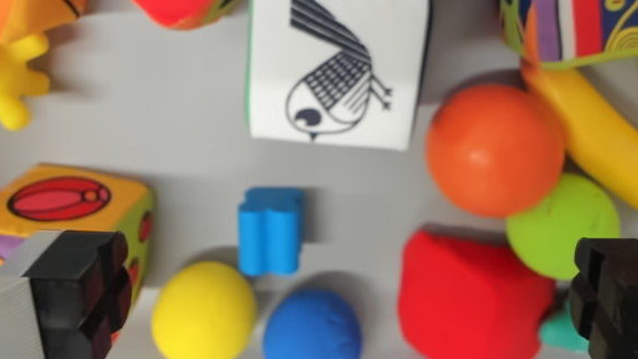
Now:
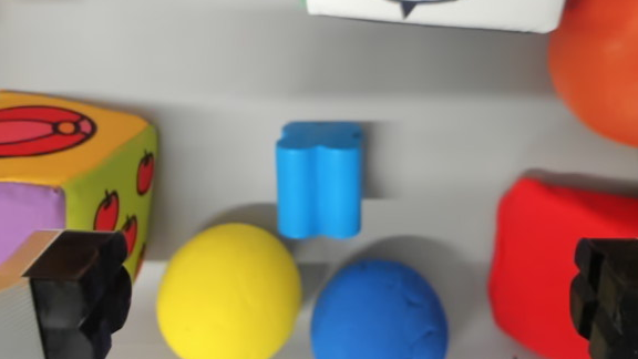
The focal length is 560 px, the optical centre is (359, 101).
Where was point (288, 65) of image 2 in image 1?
[249, 148]
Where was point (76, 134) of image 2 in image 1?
[98, 201]
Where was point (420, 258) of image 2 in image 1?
[347, 287]
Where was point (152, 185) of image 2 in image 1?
[149, 234]
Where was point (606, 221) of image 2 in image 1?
[468, 264]
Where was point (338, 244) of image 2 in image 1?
[283, 278]
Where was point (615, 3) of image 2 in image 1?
[457, 125]
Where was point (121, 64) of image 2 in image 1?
[129, 146]
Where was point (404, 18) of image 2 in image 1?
[312, 141]
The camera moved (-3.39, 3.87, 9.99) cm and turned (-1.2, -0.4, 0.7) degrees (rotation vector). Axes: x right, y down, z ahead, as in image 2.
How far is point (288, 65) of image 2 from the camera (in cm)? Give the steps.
Match in image 1: (249, 148)
Lens distortion: small
With the camera's turn undone = (249, 148) rotated by (1.2, 0.4, -0.7) degrees = (254, 137)
Shift in y = 137 - 65 = 72 px
Pixels from centre = 137 - 101 = 36 px
Depth = (focal length * move down - pixels from centre * move ahead) / shift = (560 * 3.87 - 36 * 9.99) / 72 = (2167.2 - 359.64) / 72 = 1807.56 / 72 = 25.1 cm
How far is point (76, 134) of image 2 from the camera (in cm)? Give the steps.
Match in image 1: (98, 201)
Lens distortion: small
With the camera's turn undone = (98, 201) rotated by (1.2, 0.4, -0.7) degrees = (105, 192)
Shift in y = 192 - 134 = 58 px
Pixels from centre = 192 - 101 = 91 px
Depth = (focal length * move down - pixels from centre * move ahead) / shift = (560 * 3.87 - 91 * 9.99) / 58 = (2167.2 - 909.09) / 58 = 1258.11 / 58 = 21.7 cm
